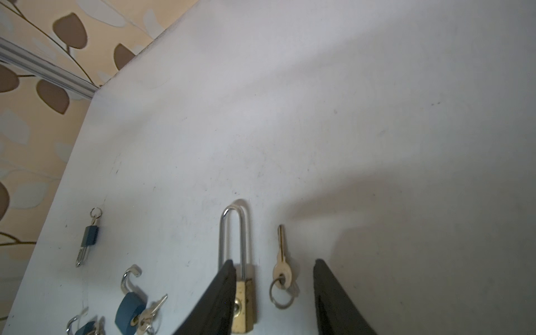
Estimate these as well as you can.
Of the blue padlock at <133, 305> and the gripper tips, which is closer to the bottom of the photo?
the blue padlock at <133, 305>
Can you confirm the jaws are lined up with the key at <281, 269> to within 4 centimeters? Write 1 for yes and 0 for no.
1
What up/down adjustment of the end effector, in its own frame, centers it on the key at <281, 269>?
2.0 centimeters down
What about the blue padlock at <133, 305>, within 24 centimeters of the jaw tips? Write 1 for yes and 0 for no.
1
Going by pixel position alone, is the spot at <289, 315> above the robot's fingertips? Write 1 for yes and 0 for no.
0
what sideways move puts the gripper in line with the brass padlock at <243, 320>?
1.8 centimeters to the left
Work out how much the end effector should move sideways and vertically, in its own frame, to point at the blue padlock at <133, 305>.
12.8 centimeters to the left, then 9.7 centimeters down
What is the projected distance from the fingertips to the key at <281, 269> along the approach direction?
1.4 centimeters
